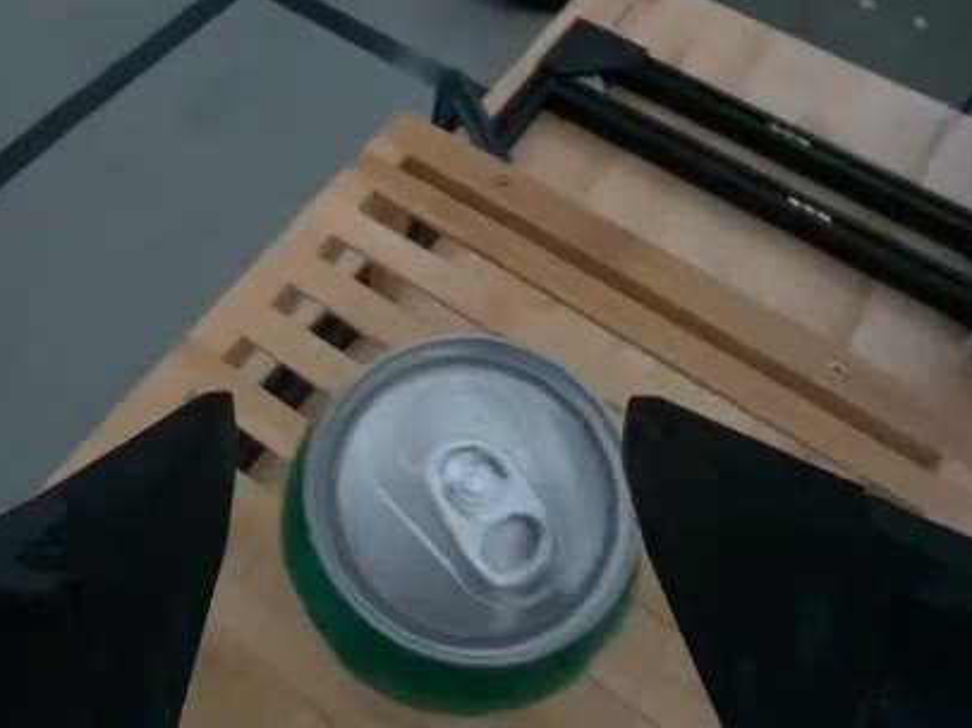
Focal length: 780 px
Along the gripper's forward direction, how far do the fingertips have left to the green aluminium can seen at [460, 535]? approximately 0.6 cm
How big is the sideways gap from the hand to the green aluminium can seen at [460, 535], and which way? right 0.3 cm
I'd like to know the vertical offset, gripper frame, from my fingers' line to the green aluminium can seen at [460, 535]. down 2.0 cm
